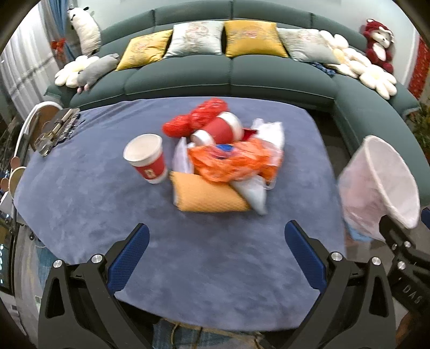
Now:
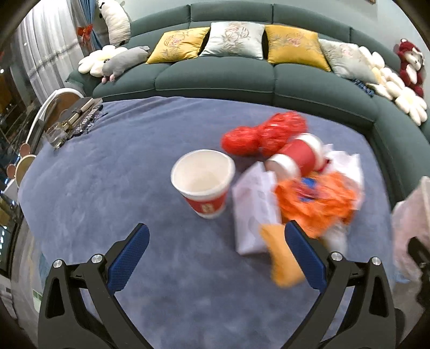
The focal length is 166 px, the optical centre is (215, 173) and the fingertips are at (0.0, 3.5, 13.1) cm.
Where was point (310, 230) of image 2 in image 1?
[214, 177]
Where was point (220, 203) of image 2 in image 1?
[160, 170]
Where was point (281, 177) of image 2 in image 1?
[199, 145]
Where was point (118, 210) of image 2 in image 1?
[96, 189]
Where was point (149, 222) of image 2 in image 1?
[116, 192]
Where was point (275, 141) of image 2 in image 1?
[200, 122]
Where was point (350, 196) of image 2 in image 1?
[263, 154]
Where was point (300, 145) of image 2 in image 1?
[216, 121]
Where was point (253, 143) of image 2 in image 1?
[185, 126]
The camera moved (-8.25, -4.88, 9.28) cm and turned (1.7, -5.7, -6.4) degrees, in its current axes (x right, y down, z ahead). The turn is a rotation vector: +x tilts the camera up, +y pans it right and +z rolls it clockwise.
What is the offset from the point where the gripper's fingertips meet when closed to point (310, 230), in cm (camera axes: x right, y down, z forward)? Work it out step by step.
In image 1: (214, 177)
Lens distortion: too large to triangulate
Depth ≈ 15.3 cm
Right of the camera ≈ 10.5 cm
Down from the camera ≈ 6.3 cm
From the fingertips = (right, down, depth) - fingertips = (10.5, 6.3, 15.3) - (0.0, 3.5, 13.1) = (10.5, 2.8, 2.2) cm
Would the fingertips close on that exact spot? no
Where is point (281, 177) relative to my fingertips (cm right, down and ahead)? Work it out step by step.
In image 1: (199, 145)
Lens distortion: small
With the camera's turn undone = (199, 145) rotated by (-1.7, 5.7, 6.4) degrees = (218, 149)
Disparity in x = 218 - 281 = -63 px
Pixels from centre = 218 - 215 = 3 px
Depth = (focal length * move right - pixels from centre * move ahead) / disparity = (166 * (-8.25) - 3 * 9.28) / (-63) = (-1369.5 - 27.84) / (-63) = -1397.34 / (-63) = 22.2 cm
Right of the camera ≈ 9.4 cm
Down from the camera ≈ 0.5 cm
From the fingertips = (right, down, depth) - fingertips = (9.4, 0.5, 22.2) - (0.0, 3.5, 13.1) = (9.4, -3.0, 9.1) cm
Would the fingertips close on that exact spot? no
